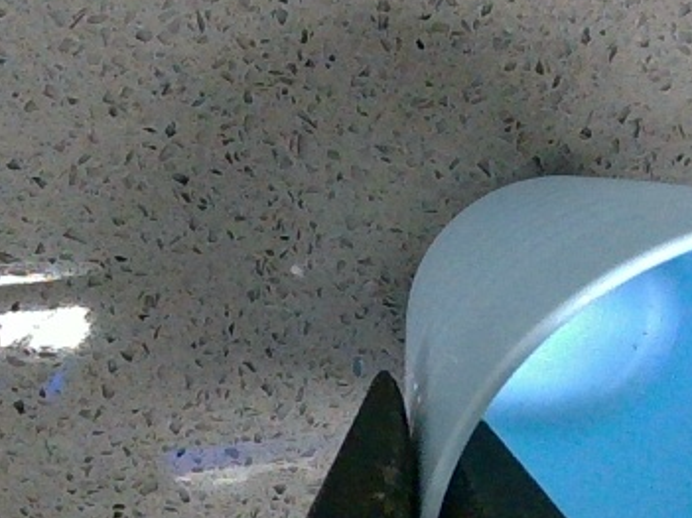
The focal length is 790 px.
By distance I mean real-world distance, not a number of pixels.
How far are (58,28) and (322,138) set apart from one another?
51 millimetres

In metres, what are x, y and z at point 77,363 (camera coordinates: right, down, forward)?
(-0.051, 0.020, 0.148)

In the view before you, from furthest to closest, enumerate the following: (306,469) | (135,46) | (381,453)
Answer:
(306,469) → (135,46) → (381,453)

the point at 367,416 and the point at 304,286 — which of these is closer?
the point at 367,416

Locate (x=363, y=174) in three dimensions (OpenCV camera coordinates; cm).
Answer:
(0.3, -1.7, 15.4)

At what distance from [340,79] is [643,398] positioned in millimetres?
88

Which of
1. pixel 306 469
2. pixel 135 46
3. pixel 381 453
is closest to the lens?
pixel 381 453

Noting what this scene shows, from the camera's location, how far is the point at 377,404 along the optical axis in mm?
90

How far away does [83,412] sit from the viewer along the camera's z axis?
14.9cm

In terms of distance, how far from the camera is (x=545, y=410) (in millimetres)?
165

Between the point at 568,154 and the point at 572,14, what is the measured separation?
0.091 feet

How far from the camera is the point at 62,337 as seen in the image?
0.146 m

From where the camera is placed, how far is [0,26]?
0.444 feet

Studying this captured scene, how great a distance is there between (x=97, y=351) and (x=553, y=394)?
0.305 feet

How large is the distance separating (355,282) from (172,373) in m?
0.040

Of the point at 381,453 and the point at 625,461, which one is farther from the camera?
the point at 625,461

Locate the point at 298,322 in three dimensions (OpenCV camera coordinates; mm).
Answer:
(-9, 13, 156)

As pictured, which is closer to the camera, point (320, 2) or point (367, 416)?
point (367, 416)

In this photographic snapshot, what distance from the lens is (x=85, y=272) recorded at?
0.145 metres

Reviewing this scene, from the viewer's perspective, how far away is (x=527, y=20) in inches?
6.16

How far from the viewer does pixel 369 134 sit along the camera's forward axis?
6.03 inches

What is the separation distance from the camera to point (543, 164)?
0.532 ft

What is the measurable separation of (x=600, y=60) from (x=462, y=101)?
3.1cm
